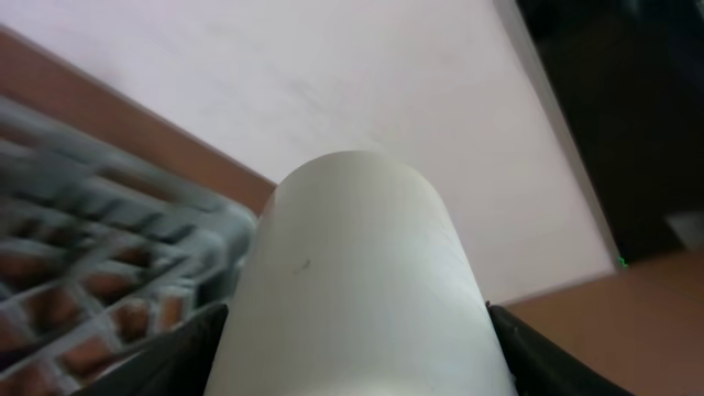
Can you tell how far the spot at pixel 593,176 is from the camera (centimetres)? 65.8 cm from the camera.
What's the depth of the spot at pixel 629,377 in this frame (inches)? I'd estimate 33.6 in.
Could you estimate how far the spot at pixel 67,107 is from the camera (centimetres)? That's 33.6 cm.
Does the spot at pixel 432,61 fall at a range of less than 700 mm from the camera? Yes.
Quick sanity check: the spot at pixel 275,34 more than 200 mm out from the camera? Yes.
